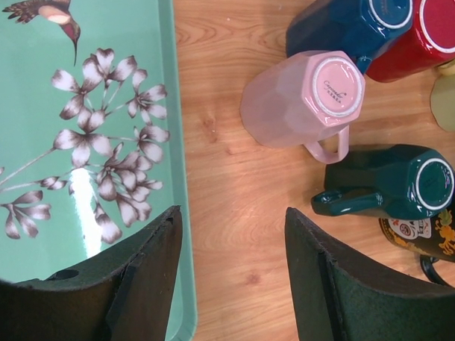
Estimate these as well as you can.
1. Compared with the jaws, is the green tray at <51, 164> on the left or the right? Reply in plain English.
That's left.
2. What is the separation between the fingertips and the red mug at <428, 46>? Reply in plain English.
My estimate: 29.9 cm.
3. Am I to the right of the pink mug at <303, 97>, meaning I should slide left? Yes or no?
No.
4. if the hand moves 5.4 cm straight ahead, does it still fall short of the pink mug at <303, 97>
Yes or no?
Yes.
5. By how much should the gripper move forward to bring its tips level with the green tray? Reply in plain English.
10.4 cm or so.
